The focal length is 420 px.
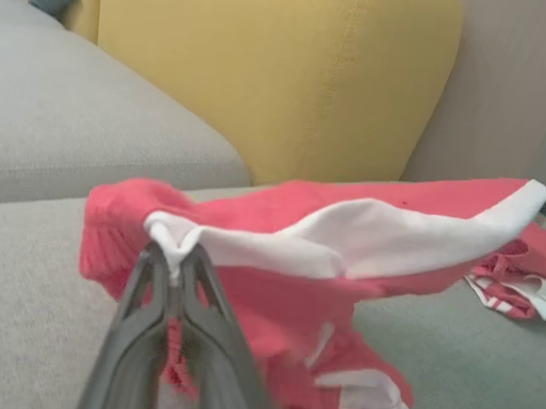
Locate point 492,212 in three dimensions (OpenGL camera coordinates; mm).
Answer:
(102, -4, -227)

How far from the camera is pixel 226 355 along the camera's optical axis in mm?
70

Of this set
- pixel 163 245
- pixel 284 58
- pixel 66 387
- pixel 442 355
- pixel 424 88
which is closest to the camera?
pixel 163 245

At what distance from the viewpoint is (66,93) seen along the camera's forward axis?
0.65 m

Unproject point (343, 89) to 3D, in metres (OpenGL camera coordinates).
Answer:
(0.104, 0.177, -0.690)

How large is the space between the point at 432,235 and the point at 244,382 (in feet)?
0.44

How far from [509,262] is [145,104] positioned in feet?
2.02

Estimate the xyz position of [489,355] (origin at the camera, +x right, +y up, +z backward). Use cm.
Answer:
(15.5, -11.2, -34.2)

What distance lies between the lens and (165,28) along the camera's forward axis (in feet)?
3.35

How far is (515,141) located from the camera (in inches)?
31.17

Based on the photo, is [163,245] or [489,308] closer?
[163,245]

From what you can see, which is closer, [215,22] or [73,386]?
[73,386]

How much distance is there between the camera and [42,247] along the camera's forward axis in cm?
29.2

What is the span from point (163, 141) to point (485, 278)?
1.474ft

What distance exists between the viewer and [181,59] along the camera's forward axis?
965 mm

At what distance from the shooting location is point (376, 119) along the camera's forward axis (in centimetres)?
75.7

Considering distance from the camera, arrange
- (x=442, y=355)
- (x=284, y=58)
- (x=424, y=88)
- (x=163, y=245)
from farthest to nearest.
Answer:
(x=424, y=88)
(x=284, y=58)
(x=442, y=355)
(x=163, y=245)

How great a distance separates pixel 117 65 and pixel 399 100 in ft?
2.24

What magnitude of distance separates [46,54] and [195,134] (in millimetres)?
478

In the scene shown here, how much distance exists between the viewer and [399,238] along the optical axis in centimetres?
17.6

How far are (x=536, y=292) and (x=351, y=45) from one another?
16.32 inches

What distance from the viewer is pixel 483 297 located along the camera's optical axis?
41.0 centimetres

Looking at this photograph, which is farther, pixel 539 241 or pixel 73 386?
pixel 539 241
